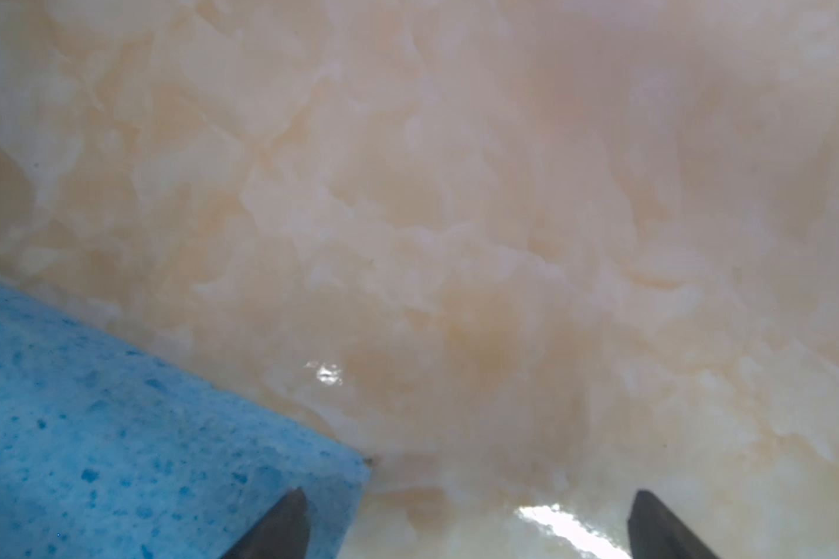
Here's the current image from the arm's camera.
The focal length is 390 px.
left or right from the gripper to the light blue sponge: left
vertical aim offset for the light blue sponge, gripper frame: 3 millimetres up
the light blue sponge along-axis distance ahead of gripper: 8 millimetres
